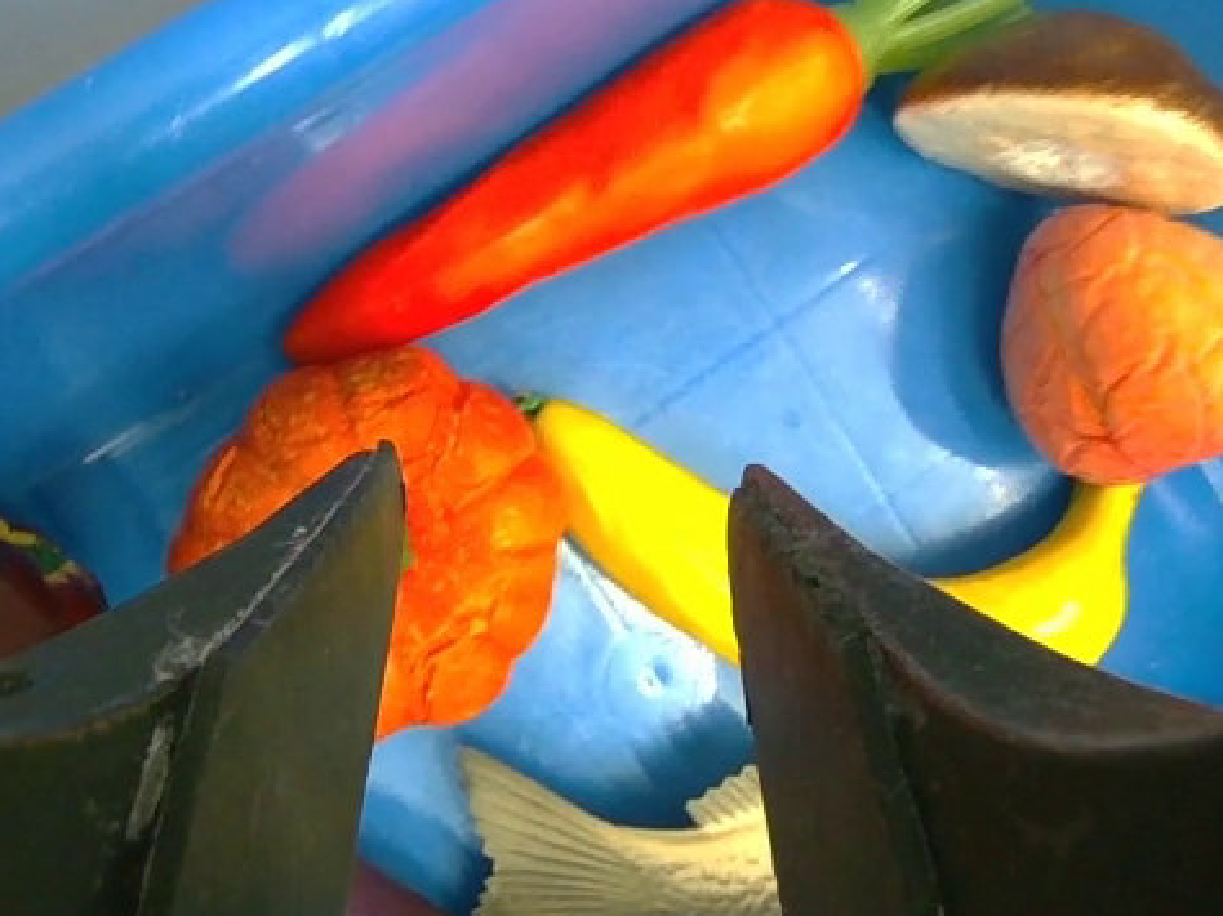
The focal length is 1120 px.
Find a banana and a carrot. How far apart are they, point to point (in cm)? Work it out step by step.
Banana: pixel (648, 525), depth ≈ 24.5 cm
Carrot: pixel (610, 163), depth ≈ 24.1 cm
Offset across the image ≈ 7.9 cm
Depth offset = 24.5 - 24.1 = 0.4 cm
Straight-line distance = sqrt(offset across the image^2 + depth offset^2) = sqrt(7.9^2 + 0.4^2) = 7.9 cm
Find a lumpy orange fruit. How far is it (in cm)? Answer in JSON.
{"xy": [452, 499], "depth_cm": 21.1}
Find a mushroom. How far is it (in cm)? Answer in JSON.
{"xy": [1079, 112], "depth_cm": 22.2}
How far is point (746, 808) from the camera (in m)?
0.253
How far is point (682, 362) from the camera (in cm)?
27.6
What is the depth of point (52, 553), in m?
0.212
